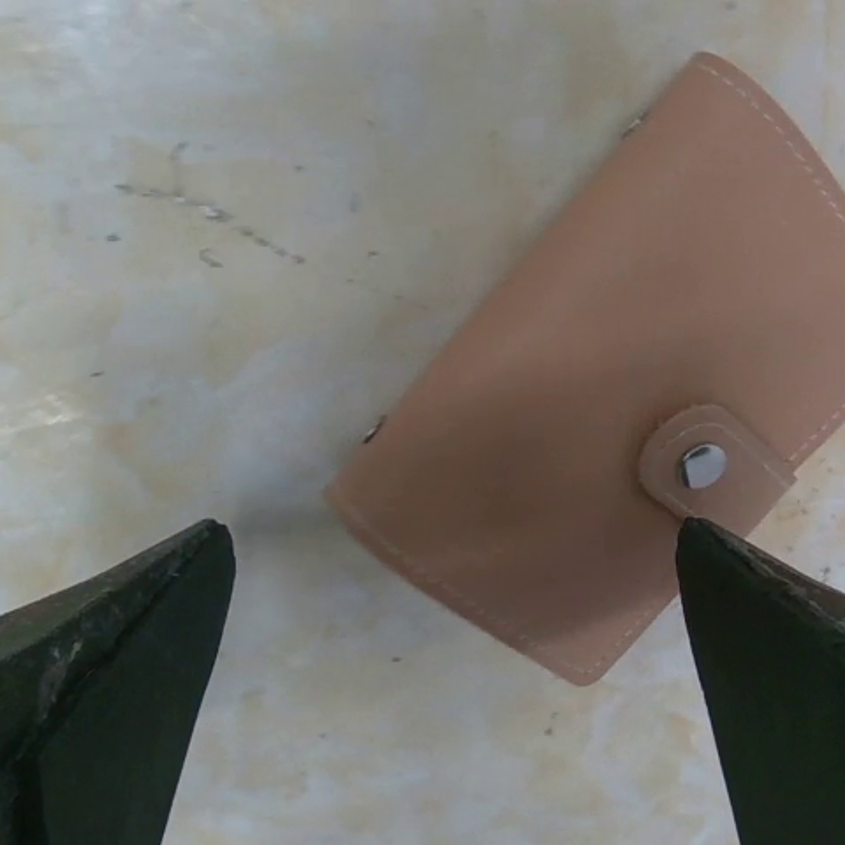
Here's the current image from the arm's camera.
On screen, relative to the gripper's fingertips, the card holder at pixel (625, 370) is higher.
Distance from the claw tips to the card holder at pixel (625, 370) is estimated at 1.8 inches.
